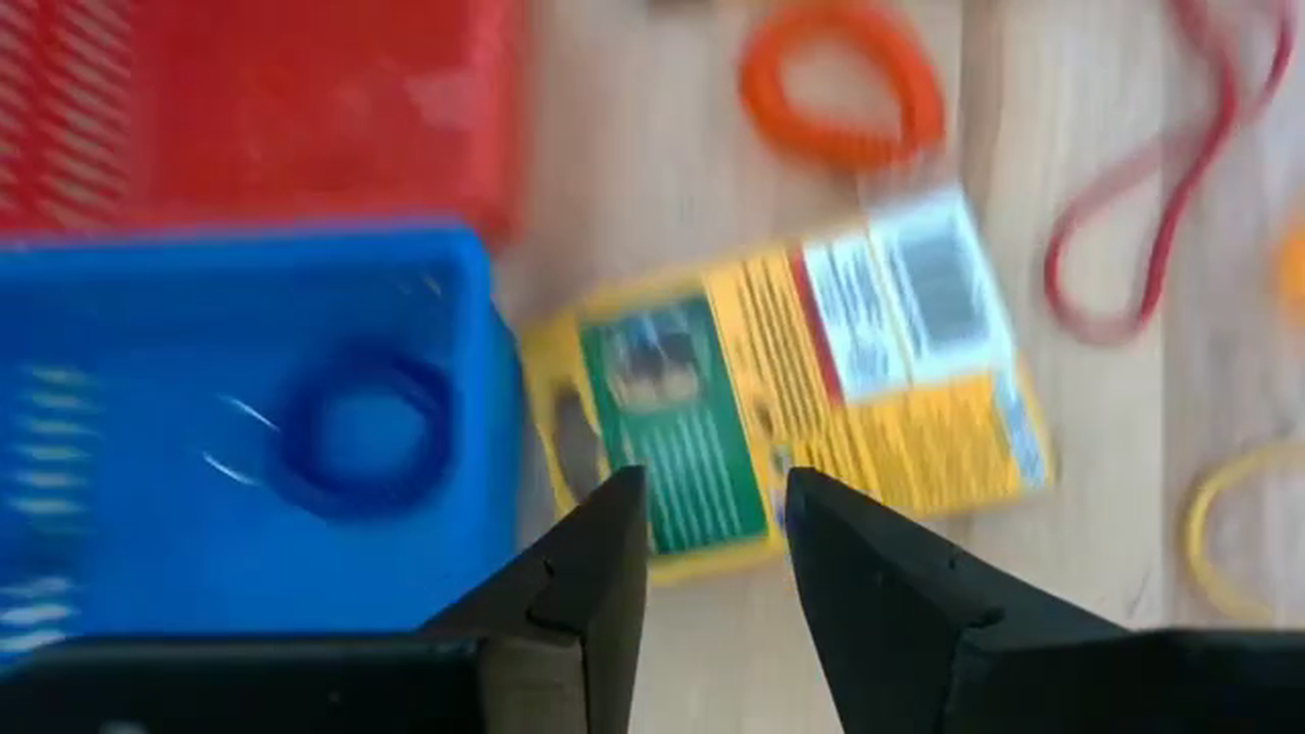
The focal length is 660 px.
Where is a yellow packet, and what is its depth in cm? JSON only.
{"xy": [818, 355], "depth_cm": 15.3}
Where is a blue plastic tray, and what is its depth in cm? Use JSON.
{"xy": [166, 329], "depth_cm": 17.2}
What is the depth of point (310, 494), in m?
0.175
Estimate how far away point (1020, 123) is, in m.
0.164
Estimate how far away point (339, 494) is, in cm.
17.4
